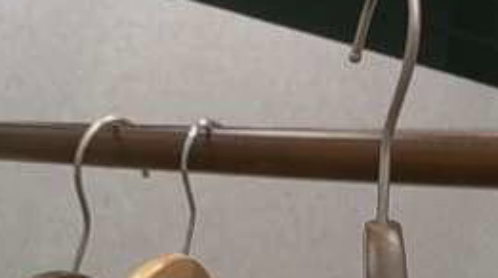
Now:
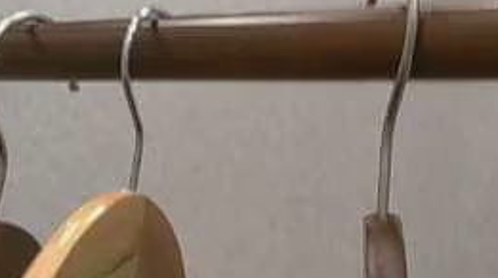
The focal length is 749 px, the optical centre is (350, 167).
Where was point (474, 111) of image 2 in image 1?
[484, 222]
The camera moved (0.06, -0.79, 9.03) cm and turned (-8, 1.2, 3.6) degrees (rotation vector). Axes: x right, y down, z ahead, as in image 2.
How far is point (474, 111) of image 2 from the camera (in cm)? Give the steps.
Same point in image 1: (484, 222)
Lens distortion: small
Corrected for the turn = (484, 222) rotated by (8, -1.2, -3.6) degrees = (468, 109)
Disparity in x = 468 - 474 = -6 px, too small to triangulate
Estimated depth ≈ 190.0 cm
